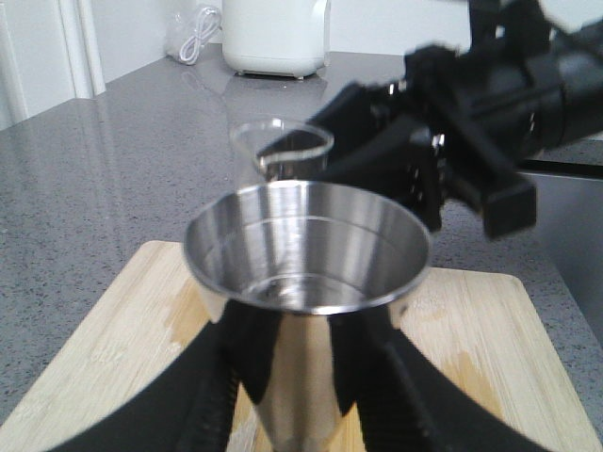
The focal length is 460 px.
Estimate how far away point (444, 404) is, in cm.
7.4
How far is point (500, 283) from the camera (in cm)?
32.7
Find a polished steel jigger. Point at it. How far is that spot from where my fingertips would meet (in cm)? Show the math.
Where the fingertips would meet: pixel (300, 339), depth: about 11.6 cm
Polished steel jigger: pixel (304, 267), depth: about 11.5 cm
Ahead = object depth - fingertip depth = 11.5 - 11.6 = -0.1 cm
Right of the fingertips: about 0.1 cm
Down from the fingertips: about -1.8 cm
Distance = sqrt(ahead^2 + right^2 + down^2) = sqrt((-0.1)^2 + 0.1^2 + (-1.8)^2) = 1.8 cm
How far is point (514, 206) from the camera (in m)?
0.18
